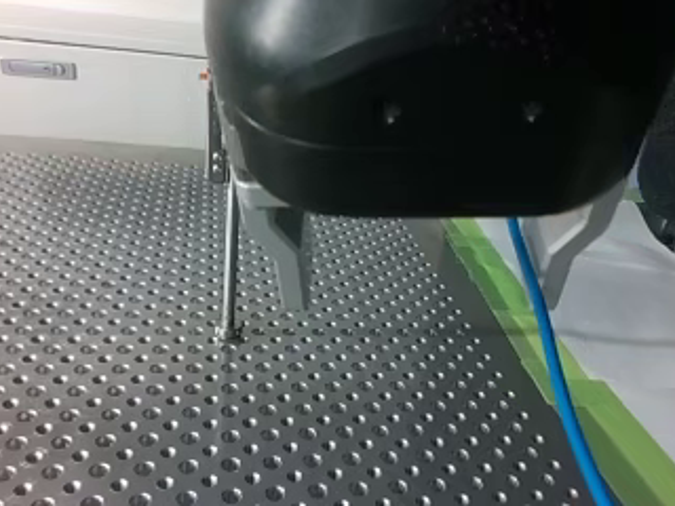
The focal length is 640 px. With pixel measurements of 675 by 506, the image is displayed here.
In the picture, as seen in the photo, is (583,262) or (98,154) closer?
(583,262)

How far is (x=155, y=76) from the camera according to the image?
115.1 cm

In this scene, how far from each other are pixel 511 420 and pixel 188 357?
0.641 ft

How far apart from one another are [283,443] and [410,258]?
0.267 metres

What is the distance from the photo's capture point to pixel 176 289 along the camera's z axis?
461 mm

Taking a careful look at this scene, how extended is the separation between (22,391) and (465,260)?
365 mm

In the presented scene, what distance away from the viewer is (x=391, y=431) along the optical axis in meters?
0.348

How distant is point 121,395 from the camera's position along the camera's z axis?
352 millimetres

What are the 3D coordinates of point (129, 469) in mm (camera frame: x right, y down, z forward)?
(-98, 102, 305)

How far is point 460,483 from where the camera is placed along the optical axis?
31.7 centimetres

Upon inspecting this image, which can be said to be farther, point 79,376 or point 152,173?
point 152,173

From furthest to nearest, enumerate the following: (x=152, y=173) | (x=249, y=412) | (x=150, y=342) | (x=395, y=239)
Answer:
(x=152, y=173) > (x=395, y=239) > (x=150, y=342) > (x=249, y=412)

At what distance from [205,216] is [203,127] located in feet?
2.104

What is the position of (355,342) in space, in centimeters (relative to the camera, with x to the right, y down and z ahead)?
(1.2, 6.0, 42.4)

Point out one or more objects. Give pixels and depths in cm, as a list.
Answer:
- thin metal post (228, 262): 39.6 cm

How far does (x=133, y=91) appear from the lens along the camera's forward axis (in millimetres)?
1154

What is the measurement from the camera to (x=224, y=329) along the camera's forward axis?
0.411 meters

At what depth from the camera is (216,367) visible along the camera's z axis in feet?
1.258
